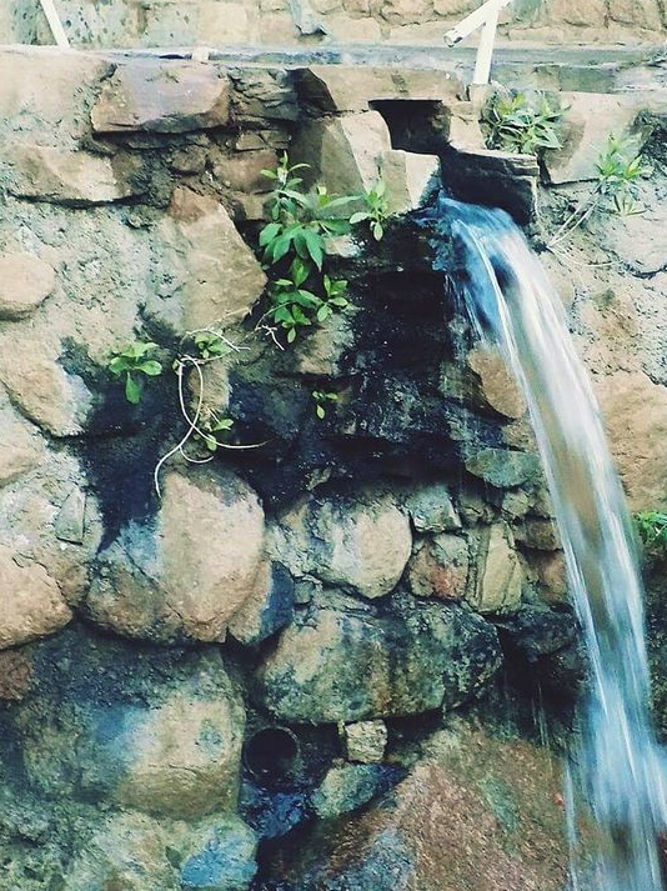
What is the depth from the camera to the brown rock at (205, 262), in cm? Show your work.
Edge pixels: (187, 188), (187, 336)
True span across the view ≈ 36.3 cm
Apparent span = 336 - 188 = 148 px
Focal length ≈ 1800 px
Distance = focal length × true span / apparent span = 1800 × 36.3 / 148 = 441.5 cm
